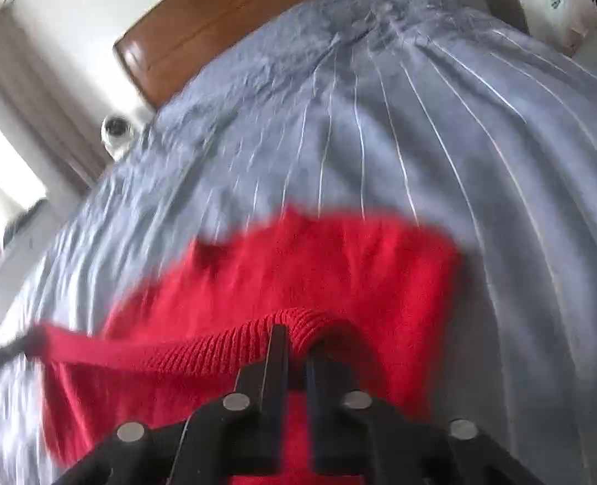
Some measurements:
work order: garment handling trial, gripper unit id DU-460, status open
Quick one: the point at (212,439) or the point at (248,91), which is farther out from the camera?
Answer:
the point at (248,91)
Tell me which of the red knitted sweater at pixel (300,287) and the point at (357,1) is more distant from the lens.
Answer:
the point at (357,1)
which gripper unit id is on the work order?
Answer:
unit DU-460
distance from camera to the grey checked bedspread at pixel (538,177)? [inches]
Answer:
roughly 8.5 inches
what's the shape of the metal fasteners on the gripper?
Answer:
they look round.
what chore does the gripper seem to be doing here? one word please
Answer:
folding
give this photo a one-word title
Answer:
laundry
